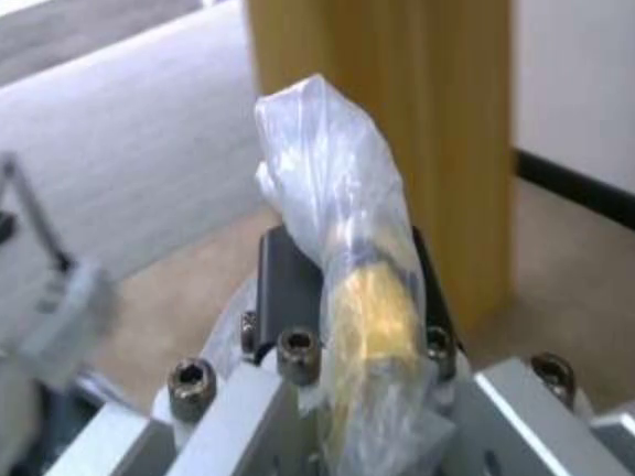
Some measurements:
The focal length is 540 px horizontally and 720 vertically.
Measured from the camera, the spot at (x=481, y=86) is 84.1 centimeters away.
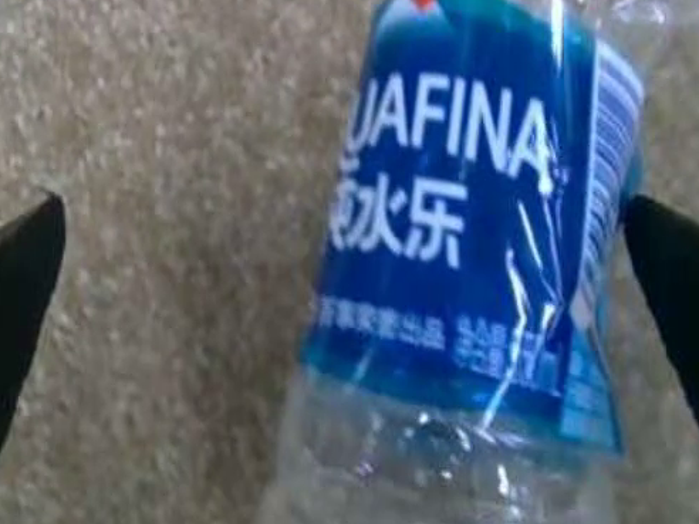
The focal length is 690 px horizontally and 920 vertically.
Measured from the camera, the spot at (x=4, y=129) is 18.8 centimeters away.
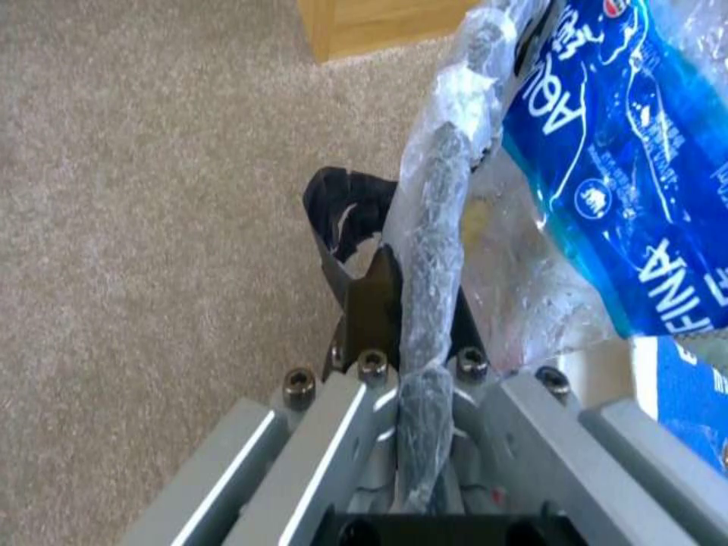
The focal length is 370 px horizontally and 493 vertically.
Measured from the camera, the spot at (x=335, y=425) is 7.7 centimeters away.
